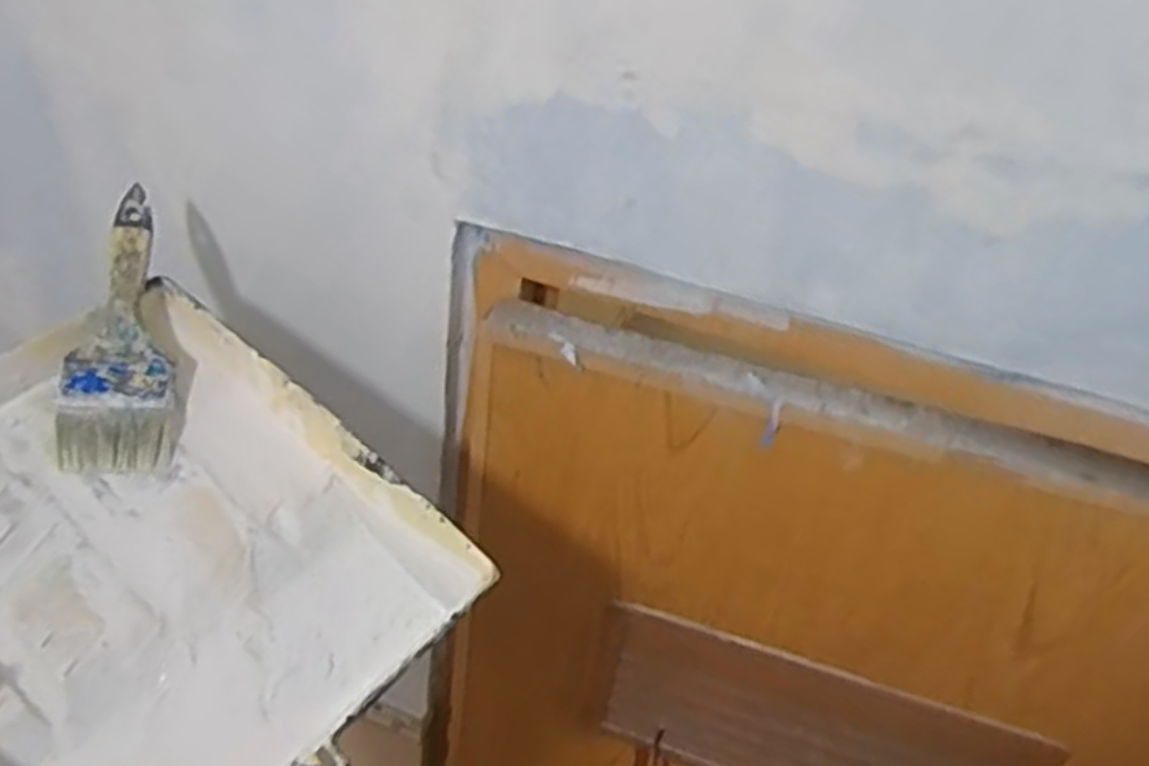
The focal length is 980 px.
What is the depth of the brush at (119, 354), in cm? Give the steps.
Opposite edges: (132, 184), (132, 474)
True span parallel to the image plane ~ 19.7 cm
Apparent span = 474 - 184 = 290 px
Distance = focal length * true span / apparent span = 980 * 19.7 / 290 = 66.6 cm
